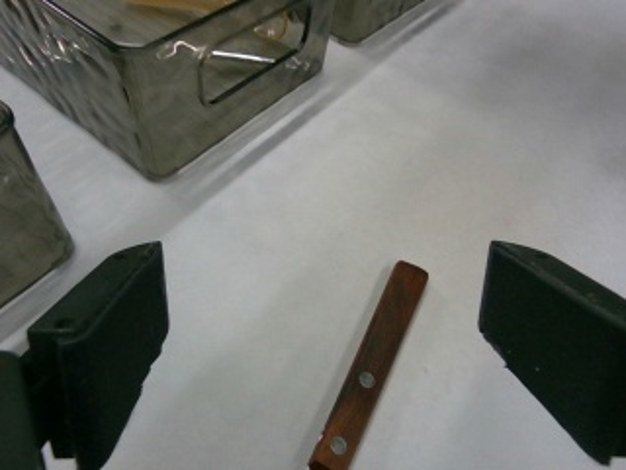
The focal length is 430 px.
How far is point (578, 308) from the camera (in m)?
0.072
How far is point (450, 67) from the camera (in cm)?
31.2
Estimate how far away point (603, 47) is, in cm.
35.2
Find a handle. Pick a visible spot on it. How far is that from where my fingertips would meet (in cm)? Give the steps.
Where the fingertips would meet: pixel (327, 263), depth ≈ 11.4 cm
Handle: pixel (370, 365), depth ≈ 17.0 cm
Forward = object depth - fingertip depth = 17.0 - 11.4 = 5.6 cm
Right of the fingertips ≈ 2.2 cm
Down from the fingertips ≈ 4.4 cm
Straight-line distance = sqrt(forward^2 + right^2 + down^2) = sqrt(5.6^2 + 2.2^2 + 4.4^2) = 7.5 cm
